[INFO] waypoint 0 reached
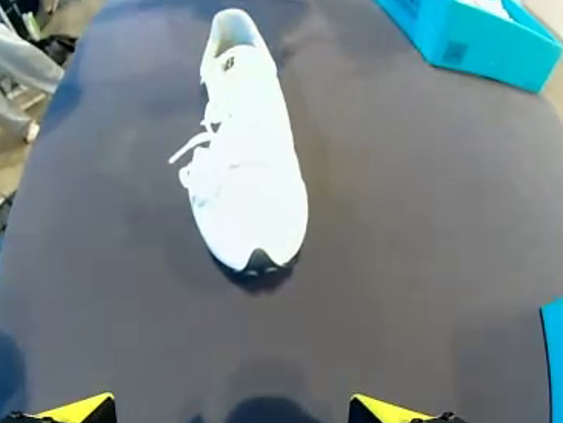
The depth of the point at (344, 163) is 0.355 metres.
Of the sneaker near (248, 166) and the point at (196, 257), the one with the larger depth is the point at (196, 257).
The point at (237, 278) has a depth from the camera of 0.286 metres.
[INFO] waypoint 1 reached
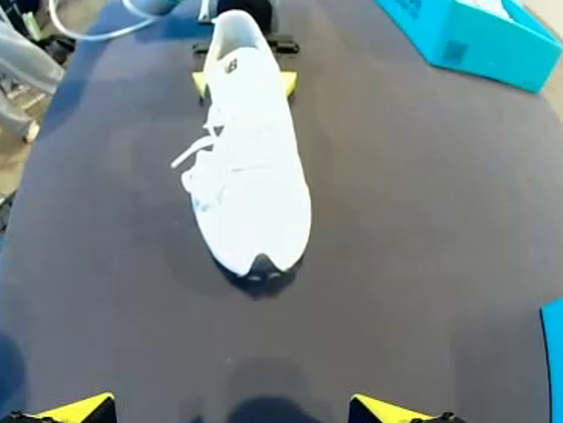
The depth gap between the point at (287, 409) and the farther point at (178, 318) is 0.036 metres.
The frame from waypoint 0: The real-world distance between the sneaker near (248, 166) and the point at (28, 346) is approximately 0.290 metres.
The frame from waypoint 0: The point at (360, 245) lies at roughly 0.306 metres from the camera.
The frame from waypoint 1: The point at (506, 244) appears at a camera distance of 0.317 metres.
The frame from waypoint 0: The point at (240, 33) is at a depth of 0.330 metres.
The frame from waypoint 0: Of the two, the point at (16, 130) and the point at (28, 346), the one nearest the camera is the point at (28, 346).
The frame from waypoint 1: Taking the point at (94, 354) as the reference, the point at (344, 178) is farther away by 0.102 metres.
